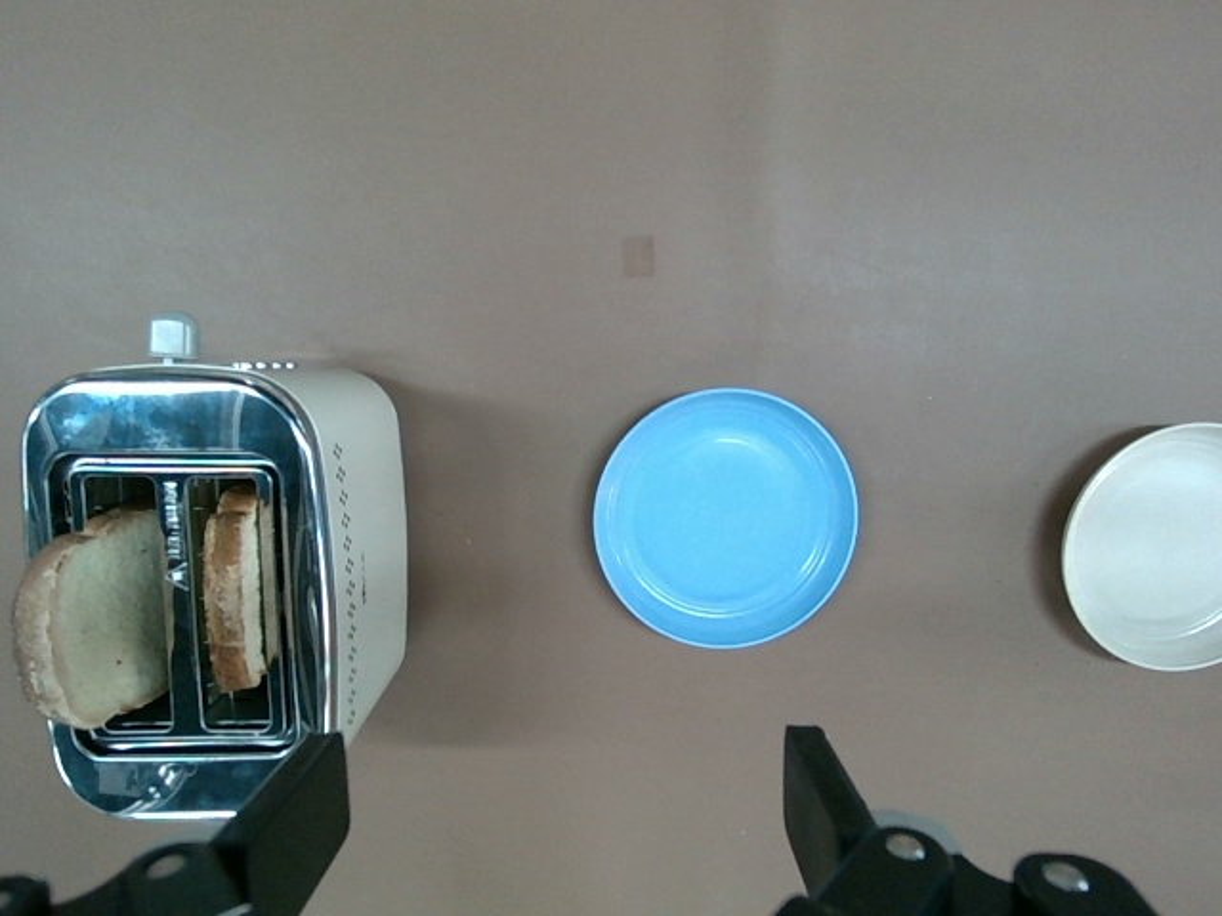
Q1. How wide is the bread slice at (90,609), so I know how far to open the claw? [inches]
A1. 3.1 inches

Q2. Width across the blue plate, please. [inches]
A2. 7.8 inches

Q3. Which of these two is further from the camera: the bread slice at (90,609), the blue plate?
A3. the blue plate

